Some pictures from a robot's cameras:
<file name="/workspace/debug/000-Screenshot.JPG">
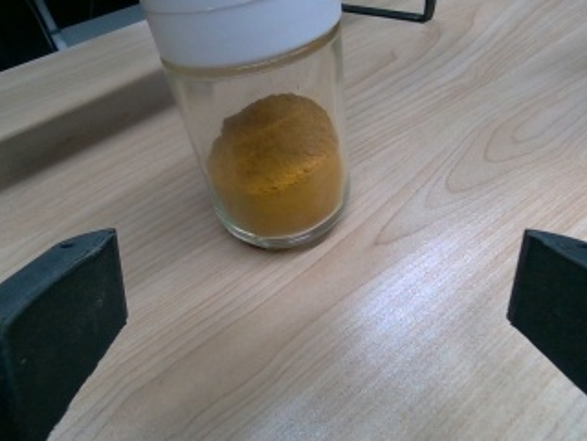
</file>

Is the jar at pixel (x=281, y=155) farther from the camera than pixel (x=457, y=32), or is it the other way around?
Pixel (x=457, y=32)
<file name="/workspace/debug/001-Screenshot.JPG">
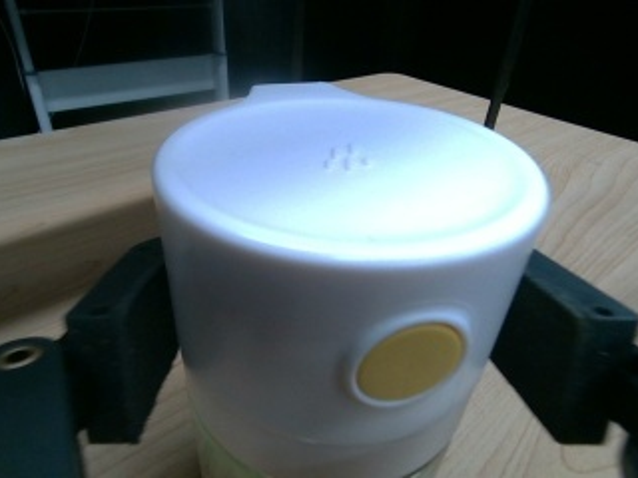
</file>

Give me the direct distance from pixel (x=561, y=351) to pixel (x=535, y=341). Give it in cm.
0.6 cm
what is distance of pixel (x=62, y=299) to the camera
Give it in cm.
23.1 cm
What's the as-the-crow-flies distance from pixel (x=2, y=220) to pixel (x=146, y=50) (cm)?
144.2 cm
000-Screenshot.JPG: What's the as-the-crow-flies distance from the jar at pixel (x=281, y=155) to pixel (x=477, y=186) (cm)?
12.0 cm
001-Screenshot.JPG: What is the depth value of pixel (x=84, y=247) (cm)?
23.3 cm
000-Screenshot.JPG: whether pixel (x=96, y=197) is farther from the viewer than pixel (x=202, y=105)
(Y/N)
Y
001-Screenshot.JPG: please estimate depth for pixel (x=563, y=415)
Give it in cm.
7.5 cm
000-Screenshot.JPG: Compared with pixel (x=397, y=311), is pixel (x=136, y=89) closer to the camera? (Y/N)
N
